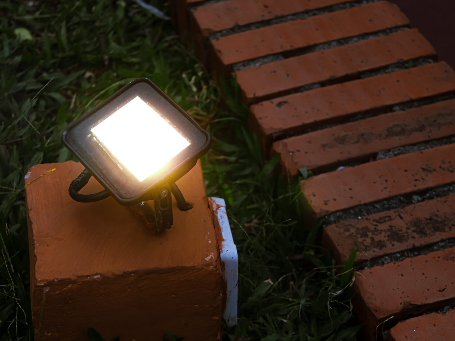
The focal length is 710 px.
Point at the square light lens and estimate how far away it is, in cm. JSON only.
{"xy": [140, 138], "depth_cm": 57.9}
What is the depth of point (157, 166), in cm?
56.3
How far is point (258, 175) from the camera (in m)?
0.76
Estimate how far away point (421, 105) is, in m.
0.75
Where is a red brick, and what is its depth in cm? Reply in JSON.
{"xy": [331, 64], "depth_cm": 77.5}
